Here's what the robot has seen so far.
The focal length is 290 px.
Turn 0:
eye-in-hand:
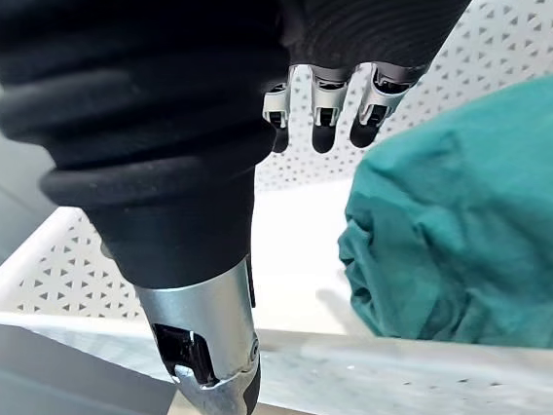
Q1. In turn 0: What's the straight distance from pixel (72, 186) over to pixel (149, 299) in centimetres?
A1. 2.7

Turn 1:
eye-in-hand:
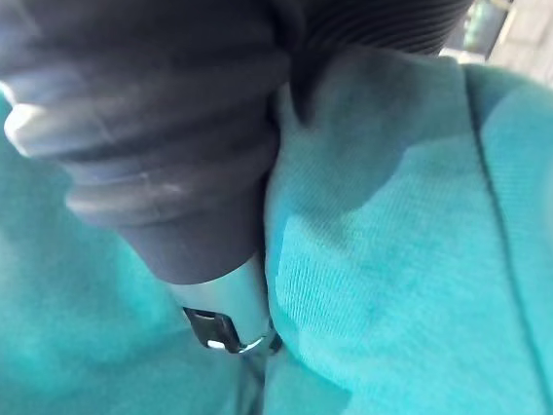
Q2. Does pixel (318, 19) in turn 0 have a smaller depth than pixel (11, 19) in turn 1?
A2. No

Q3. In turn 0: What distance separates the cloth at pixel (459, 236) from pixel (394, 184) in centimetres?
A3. 5.4

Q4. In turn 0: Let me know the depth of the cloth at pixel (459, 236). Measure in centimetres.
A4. 18.5

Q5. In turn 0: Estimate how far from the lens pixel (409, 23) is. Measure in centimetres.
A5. 7.1

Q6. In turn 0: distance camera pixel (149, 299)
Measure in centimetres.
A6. 6.3

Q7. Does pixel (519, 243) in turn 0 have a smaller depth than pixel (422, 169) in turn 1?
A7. No

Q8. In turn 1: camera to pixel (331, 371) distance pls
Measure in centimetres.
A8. 7.0

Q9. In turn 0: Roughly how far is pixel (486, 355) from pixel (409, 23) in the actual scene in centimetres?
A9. 8.2

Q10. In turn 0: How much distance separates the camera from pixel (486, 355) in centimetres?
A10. 7.3

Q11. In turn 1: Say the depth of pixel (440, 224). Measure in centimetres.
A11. 6.7

